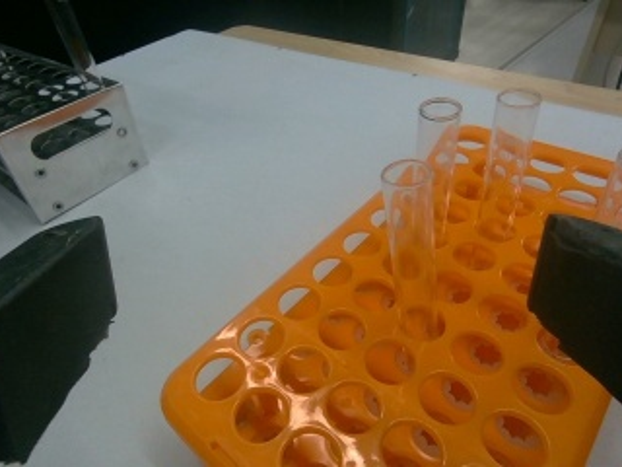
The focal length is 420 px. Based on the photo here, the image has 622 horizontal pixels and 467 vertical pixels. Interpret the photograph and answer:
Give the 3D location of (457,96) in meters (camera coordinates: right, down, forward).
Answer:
(0.141, -0.132, 0.413)

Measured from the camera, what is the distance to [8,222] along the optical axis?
31.8 cm

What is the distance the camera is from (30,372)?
61mm

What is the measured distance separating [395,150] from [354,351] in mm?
228

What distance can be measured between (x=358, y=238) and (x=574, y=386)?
11.3 centimetres

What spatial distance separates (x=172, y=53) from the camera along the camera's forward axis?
22.76 inches

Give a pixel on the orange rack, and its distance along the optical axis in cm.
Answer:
(346,359), 15.7 cm

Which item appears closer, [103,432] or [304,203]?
[103,432]

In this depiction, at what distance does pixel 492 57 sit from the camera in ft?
7.267

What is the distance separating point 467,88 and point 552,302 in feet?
1.292

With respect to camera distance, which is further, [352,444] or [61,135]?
[61,135]

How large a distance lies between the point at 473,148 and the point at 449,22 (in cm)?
188.6

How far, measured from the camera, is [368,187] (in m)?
0.315

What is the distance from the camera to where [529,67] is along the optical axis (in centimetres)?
209.7

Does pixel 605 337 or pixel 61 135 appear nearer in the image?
pixel 605 337

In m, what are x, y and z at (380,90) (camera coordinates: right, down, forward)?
(0.070, -0.147, 0.437)

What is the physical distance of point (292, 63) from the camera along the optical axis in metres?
0.516

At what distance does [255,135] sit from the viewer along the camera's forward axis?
1.280 ft
